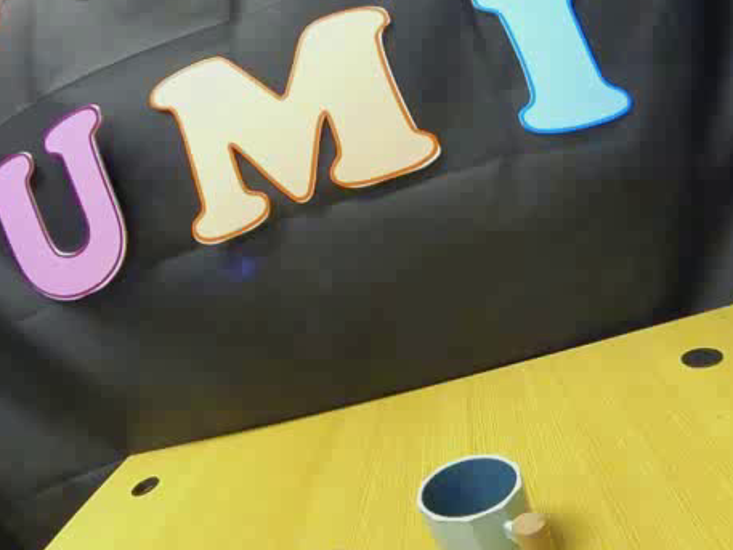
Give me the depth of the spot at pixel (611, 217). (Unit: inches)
27.2 inches
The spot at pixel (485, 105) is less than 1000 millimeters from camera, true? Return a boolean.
true
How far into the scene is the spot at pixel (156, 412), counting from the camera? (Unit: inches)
31.0 inches
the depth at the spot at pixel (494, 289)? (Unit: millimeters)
724 millimeters
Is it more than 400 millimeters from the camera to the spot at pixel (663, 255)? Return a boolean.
true
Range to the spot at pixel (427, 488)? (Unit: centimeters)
32.9 centimeters
